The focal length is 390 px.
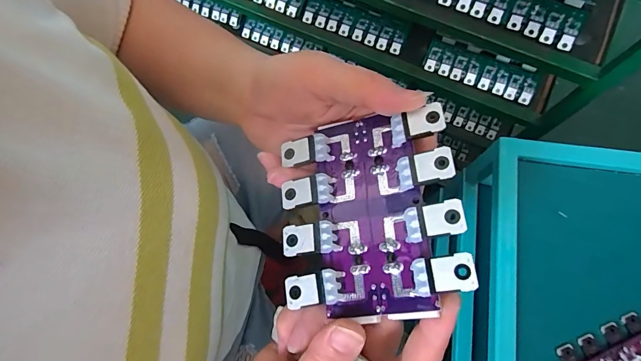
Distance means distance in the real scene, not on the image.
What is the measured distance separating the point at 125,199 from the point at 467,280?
17.5cm

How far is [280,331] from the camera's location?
0.729 ft

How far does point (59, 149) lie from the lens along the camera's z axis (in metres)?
0.18

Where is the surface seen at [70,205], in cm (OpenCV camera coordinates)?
(-11.9, 1.2, 18.4)

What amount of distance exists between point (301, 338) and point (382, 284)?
0.06 m

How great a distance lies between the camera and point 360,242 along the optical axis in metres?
0.19

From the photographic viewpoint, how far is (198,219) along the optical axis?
246 millimetres

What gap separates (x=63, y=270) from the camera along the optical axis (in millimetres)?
181

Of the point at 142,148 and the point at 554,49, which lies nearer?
the point at 142,148

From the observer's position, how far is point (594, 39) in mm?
500

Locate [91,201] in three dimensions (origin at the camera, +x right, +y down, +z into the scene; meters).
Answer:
(-0.114, 0.011, 0.191)

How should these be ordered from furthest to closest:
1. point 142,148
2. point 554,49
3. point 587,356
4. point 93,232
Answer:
1. point 554,49
2. point 587,356
3. point 142,148
4. point 93,232

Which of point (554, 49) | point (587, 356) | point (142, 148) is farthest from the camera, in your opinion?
point (554, 49)

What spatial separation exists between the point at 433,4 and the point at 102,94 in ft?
1.47

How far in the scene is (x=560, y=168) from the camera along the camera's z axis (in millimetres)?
423

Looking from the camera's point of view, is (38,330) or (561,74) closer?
(38,330)

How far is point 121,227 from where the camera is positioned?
0.668 feet

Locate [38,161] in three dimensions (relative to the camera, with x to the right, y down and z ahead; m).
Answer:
(-0.127, -0.009, 0.174)

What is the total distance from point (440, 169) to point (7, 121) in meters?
0.19

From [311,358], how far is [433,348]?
0.06m

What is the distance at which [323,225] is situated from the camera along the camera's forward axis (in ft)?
0.64

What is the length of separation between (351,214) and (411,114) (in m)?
0.06

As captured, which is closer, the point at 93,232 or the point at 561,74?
the point at 93,232
